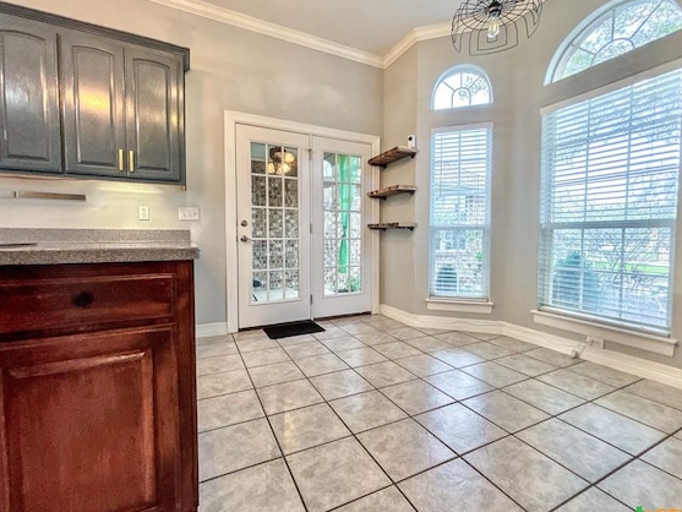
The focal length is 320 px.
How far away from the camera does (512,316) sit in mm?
2998

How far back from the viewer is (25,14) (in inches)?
83.0

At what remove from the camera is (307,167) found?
11.3 ft

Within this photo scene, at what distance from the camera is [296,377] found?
7.21 ft

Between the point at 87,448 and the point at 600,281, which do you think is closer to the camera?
the point at 87,448

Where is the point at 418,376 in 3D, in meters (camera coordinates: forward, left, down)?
(2.19, -0.54, 0.83)

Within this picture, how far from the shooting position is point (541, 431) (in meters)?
1.57

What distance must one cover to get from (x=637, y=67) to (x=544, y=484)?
104 inches

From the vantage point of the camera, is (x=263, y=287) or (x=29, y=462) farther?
(x=263, y=287)

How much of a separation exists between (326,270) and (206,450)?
90.8 inches

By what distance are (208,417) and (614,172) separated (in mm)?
3121

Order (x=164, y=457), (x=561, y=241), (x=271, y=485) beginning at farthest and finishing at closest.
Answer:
(x=561, y=241)
(x=271, y=485)
(x=164, y=457)

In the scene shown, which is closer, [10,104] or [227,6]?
[10,104]

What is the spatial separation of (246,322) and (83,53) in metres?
2.48

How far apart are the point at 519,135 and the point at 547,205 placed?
71cm

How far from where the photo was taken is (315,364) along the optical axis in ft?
7.91

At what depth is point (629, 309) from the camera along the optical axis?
2.20 m

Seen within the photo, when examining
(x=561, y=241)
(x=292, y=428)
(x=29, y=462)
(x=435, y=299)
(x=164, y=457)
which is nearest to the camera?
(x=29, y=462)

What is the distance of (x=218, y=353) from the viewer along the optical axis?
266cm

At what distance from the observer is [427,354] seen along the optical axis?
2583 millimetres

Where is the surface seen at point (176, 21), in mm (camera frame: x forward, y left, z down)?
(2849, 1466, -2106)

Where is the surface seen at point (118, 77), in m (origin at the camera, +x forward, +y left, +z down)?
(2.36, 1.64, -1.31)

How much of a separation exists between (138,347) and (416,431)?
4.32 ft
